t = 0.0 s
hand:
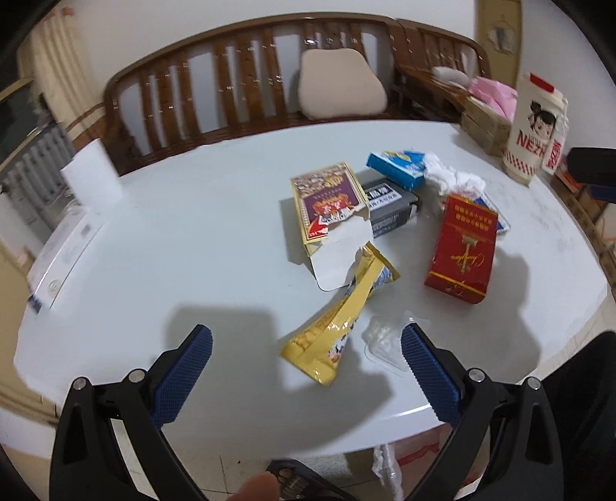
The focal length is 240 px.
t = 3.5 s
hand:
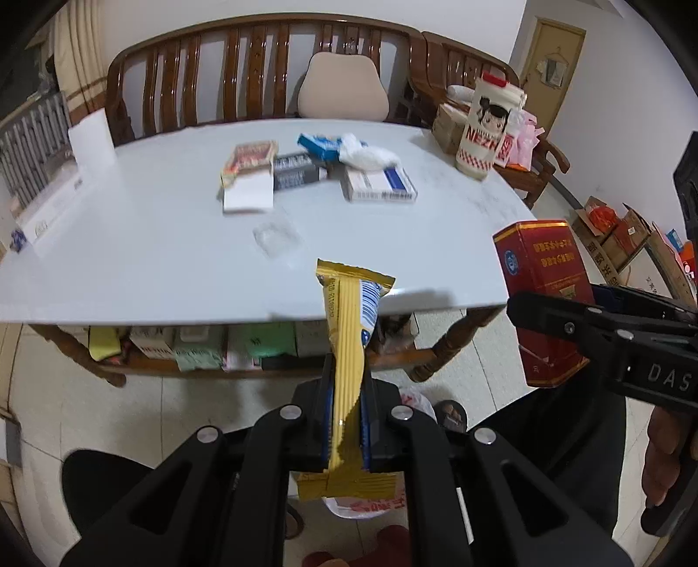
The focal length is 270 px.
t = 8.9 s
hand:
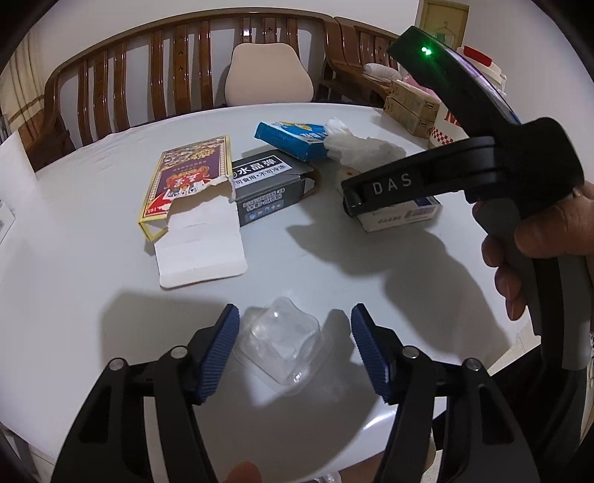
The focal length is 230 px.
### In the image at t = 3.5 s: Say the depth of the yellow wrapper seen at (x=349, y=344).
roughly 10.1 cm

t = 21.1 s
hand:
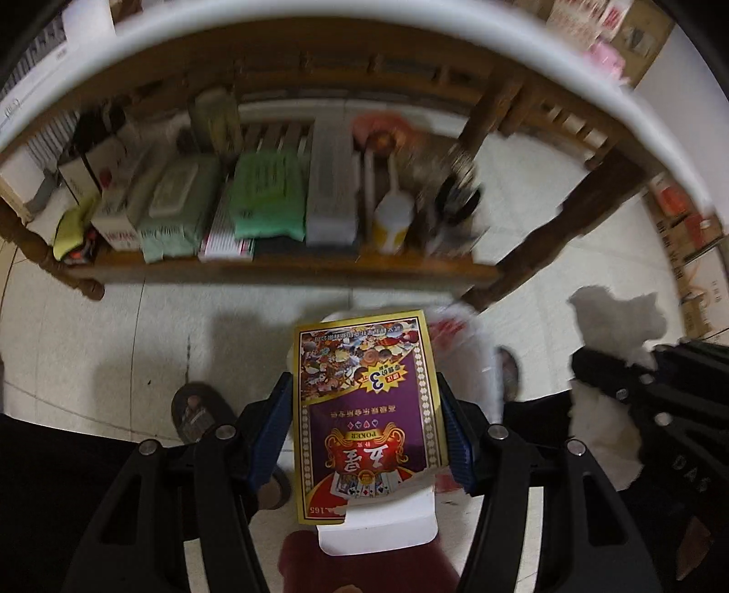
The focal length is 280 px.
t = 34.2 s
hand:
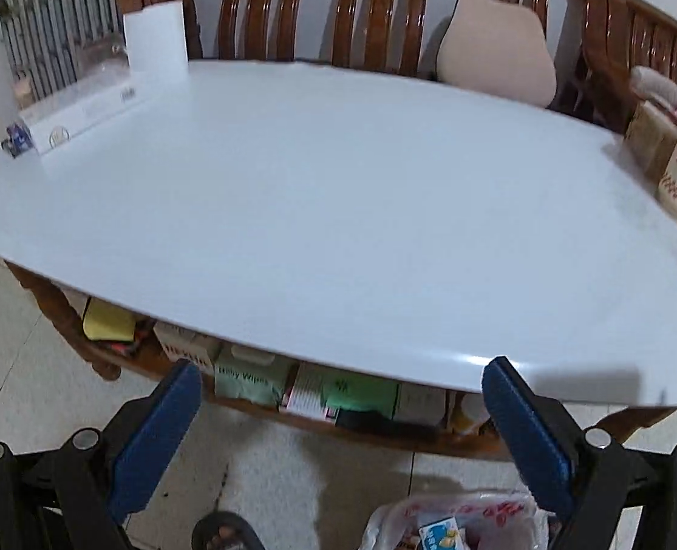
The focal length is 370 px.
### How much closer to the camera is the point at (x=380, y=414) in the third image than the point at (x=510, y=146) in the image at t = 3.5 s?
22.0 cm

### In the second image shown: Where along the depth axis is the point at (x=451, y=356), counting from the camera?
roughly 57.1 cm

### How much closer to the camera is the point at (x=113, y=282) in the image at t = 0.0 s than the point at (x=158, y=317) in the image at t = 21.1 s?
27.1 cm

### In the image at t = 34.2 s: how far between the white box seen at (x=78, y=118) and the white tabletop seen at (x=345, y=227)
roughly 38.9 cm

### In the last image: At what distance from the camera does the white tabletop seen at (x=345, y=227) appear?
roughly 27.8 cm

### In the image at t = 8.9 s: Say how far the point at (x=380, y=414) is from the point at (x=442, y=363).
roughly 5.5 cm

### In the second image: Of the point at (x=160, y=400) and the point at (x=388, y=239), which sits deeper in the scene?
the point at (x=160, y=400)

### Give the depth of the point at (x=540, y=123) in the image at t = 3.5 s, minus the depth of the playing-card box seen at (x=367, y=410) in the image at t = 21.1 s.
174.4 cm

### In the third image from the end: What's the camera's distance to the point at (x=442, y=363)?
roughly 6.8 cm

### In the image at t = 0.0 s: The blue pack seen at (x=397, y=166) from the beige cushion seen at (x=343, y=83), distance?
roughly 93.0 cm

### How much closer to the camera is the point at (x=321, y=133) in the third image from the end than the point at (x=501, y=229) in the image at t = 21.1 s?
47.8 cm

